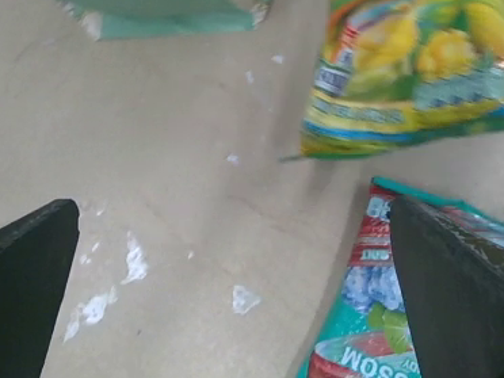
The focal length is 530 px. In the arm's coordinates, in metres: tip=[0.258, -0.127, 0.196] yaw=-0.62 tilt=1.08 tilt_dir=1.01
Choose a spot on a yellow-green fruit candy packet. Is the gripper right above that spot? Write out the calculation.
Yellow-green fruit candy packet: at (419, 63)
Spot straight below the gripper: (276, 235)
Offset right in the picture ≈ 0.069 m
Offset up in the picture ≈ 0.068 m
Picture right, in the arm's axes = (cos(yaw), sin(yaw)) = (cos(-0.62), sin(-0.62)) = (0.814, -0.581)
Picture up, in the arm's axes = (-sin(yaw), cos(yaw)) = (0.581, 0.814)
Move = offset right * picture right + offset up * picture up = 0.069 * (0.814, -0.581) + 0.068 * (0.581, 0.814) = (0.096, 0.015) m
New position = tip + move = (0.258, -0.127) + (0.096, 0.015) = (0.354, -0.112) m
Length of the move = sqrt(0.096^2 + 0.015^2) = 0.097 m
Lined up (within 0.02 m)? 0.097 >= 0.02, so no
